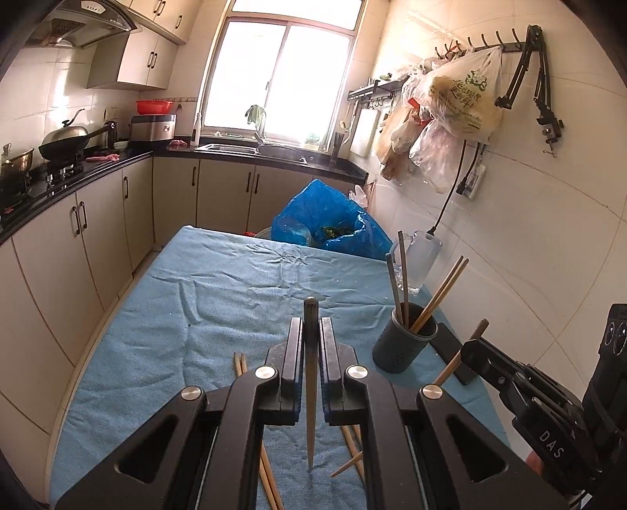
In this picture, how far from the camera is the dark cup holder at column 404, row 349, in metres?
0.336 metres
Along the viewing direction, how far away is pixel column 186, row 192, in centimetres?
140.1 centimetres
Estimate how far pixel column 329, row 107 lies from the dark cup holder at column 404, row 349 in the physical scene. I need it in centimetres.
202.6 centimetres
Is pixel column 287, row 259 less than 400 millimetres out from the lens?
No
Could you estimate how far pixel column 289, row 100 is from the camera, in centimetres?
169.2 centimetres
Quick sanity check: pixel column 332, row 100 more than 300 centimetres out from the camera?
No
